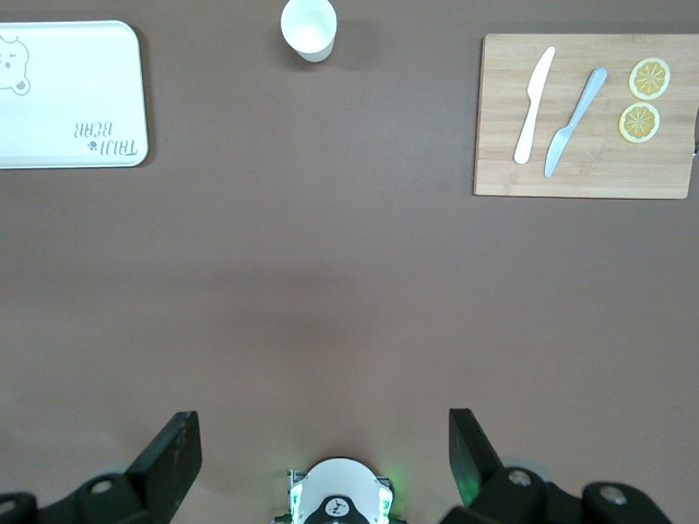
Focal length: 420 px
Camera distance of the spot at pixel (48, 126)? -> 27.2 inches
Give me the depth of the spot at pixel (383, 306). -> 28.3 inches
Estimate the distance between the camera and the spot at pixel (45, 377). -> 30.5 inches
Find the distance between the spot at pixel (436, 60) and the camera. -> 25.5 inches
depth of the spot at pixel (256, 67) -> 26.1 inches
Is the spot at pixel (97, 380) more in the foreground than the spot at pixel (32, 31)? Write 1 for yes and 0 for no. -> 0
